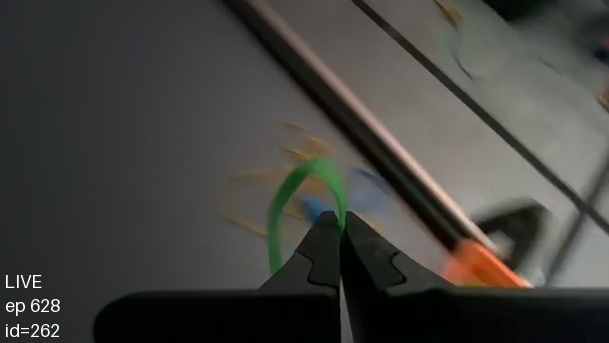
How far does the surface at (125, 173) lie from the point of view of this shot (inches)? 9.6 inches.
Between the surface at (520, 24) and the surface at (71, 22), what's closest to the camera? The surface at (71, 22).
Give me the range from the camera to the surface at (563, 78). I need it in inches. 81.0 inches.
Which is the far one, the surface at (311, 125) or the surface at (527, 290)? The surface at (311, 125).
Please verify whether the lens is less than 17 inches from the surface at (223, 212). Yes.
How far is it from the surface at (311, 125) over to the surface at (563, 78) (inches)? 98.7 inches.
